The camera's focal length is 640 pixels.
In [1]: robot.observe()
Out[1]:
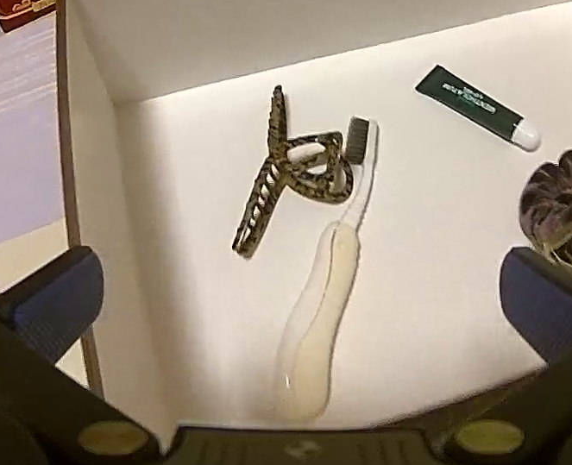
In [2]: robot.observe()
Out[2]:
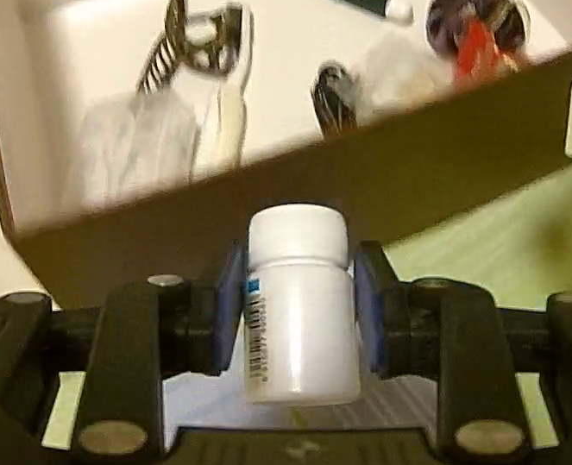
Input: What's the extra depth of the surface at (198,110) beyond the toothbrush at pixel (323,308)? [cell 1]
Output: My estimate is 64 millimetres.
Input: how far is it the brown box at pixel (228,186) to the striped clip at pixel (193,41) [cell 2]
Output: roughly 209 millimetres
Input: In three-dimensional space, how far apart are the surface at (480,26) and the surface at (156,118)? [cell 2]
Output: Estimated: 208 millimetres.
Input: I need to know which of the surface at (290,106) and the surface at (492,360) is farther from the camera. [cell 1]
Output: The surface at (290,106) is more distant.
